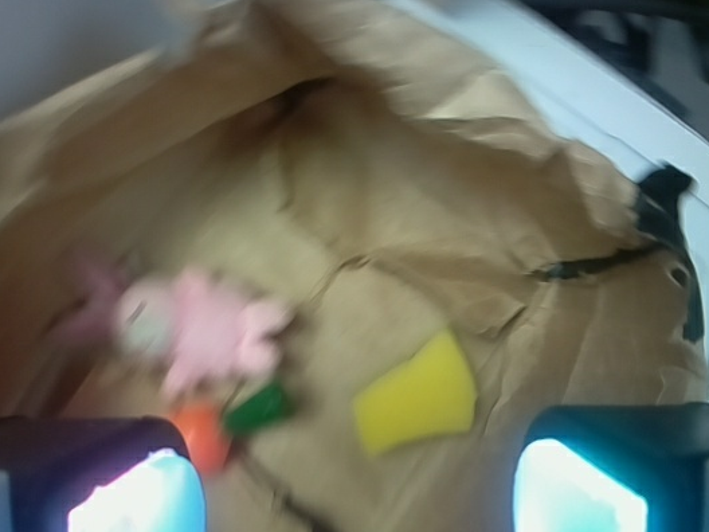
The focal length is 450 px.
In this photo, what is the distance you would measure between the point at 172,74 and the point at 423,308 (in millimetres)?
148

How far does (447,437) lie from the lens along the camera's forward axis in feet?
0.668

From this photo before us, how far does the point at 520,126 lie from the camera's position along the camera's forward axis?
0.132 meters

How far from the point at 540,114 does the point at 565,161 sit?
0.051ft

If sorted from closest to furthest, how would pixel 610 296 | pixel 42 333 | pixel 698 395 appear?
pixel 698 395 < pixel 610 296 < pixel 42 333

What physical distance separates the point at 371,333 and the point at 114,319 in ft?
0.391

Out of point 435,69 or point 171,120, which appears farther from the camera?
point 171,120

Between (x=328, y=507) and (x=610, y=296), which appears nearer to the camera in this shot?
(x=610, y=296)

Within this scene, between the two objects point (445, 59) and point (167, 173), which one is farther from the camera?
point (167, 173)

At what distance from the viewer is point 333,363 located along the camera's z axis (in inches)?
8.48

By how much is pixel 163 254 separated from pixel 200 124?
72 millimetres

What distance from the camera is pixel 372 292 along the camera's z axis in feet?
0.729

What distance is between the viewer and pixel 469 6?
0.819 feet

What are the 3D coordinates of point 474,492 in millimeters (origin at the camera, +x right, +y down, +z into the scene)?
(56, 105, 199)

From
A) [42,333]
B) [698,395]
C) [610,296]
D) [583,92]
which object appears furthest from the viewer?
[583,92]

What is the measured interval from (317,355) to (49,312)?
12.5 cm

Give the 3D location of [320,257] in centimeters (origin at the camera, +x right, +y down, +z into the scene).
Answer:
(-1.7, -0.4, 22.4)

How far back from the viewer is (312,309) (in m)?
0.220

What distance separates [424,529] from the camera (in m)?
0.197

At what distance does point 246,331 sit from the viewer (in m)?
0.190

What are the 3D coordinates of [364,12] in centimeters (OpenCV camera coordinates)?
(0.3, -7.1, 12.4)

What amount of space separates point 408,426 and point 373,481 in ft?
0.132

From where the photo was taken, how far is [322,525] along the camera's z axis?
0.197 m
